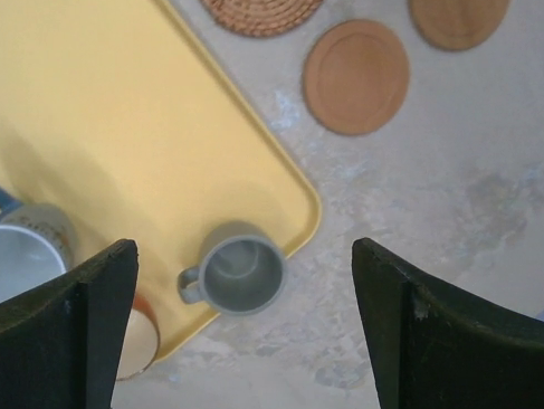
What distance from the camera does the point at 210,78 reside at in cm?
33.3

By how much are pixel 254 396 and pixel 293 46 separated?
326mm

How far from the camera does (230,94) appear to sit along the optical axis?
0.340 meters

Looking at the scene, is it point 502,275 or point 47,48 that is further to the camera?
point 502,275

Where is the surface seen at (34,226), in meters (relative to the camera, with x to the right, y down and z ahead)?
(-0.145, 0.013, 0.258)

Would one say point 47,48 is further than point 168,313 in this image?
No

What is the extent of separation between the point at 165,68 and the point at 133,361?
222 mm

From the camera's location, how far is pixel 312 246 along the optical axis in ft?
1.309

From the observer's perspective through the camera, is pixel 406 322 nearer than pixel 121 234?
Yes

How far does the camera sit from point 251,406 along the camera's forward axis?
0.435 meters

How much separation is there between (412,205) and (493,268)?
0.406ft

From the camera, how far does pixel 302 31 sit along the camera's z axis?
34.2cm

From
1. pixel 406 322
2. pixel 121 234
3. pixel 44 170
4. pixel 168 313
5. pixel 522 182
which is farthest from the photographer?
pixel 522 182

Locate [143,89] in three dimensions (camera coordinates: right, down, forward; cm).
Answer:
(-9.7, -8.6, 32.4)

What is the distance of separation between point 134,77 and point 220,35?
72mm

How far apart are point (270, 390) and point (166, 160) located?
25.1 cm

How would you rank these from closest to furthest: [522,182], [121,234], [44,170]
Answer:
[44,170], [121,234], [522,182]

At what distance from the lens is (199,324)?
38.3 centimetres

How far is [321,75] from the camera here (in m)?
0.351

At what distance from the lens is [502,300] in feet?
1.551

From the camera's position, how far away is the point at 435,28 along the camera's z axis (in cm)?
36.1

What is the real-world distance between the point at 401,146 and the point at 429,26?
0.100 meters

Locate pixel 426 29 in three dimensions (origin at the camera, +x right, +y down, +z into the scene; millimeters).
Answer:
(125, -142, 360)
